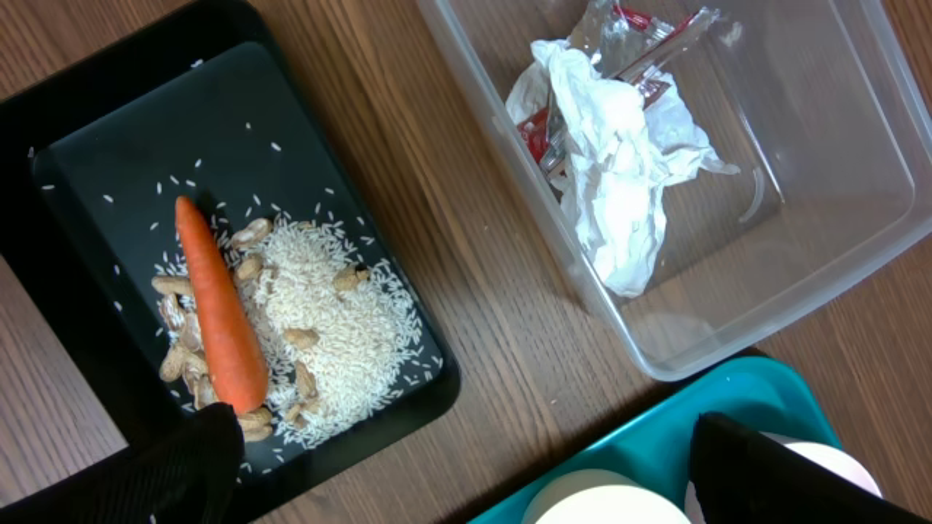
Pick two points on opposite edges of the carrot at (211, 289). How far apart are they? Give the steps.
Actual span ≈ 13.5 cm
Edge pixels: (180, 197), (251, 409)
Span in the image = √((251 - 180)² + (409 - 197)²) = 224 px
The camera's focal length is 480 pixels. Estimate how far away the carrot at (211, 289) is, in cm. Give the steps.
Depth = focal length · actual span / span in the image = 480 · 13.5 / 224 = 28.9 cm
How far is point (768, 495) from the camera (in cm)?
7.3
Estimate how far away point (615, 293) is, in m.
0.31
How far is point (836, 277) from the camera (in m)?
0.23
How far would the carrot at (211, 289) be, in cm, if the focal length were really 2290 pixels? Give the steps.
Depth = focal length · actual span / span in the image = 2290 · 13.5 / 224 = 138.0 cm
